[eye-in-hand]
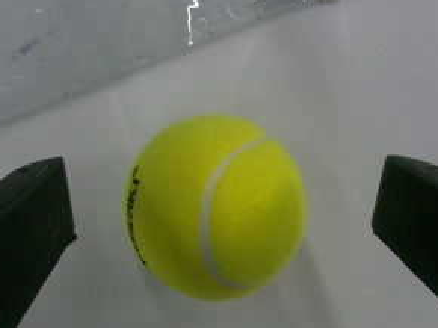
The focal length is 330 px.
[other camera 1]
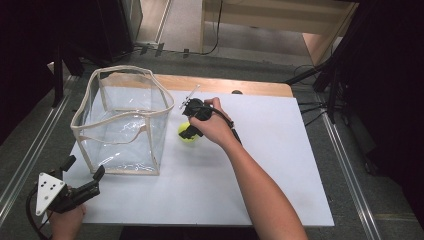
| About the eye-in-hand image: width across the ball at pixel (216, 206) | 5.8 cm |
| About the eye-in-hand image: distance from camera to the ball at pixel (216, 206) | 9.4 cm |
